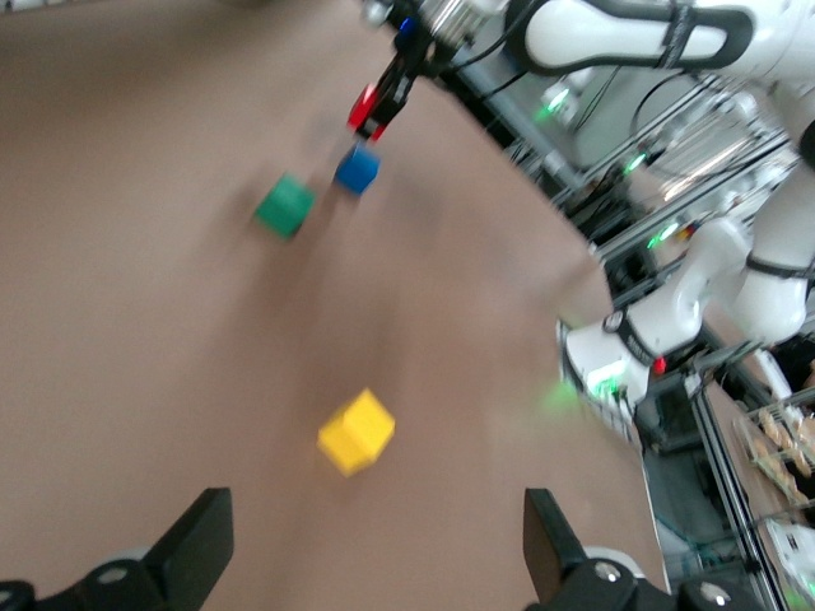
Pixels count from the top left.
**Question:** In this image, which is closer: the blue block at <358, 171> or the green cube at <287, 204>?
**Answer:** The green cube, it seems.

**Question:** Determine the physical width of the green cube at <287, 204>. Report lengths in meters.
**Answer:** Probably around 0.051 meters.

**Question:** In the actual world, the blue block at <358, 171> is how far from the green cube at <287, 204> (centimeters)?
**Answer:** My estimate is 21.6 centimeters.

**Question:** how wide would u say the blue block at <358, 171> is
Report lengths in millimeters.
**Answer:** The blue block at <358, 171>: about 56 millimeters.

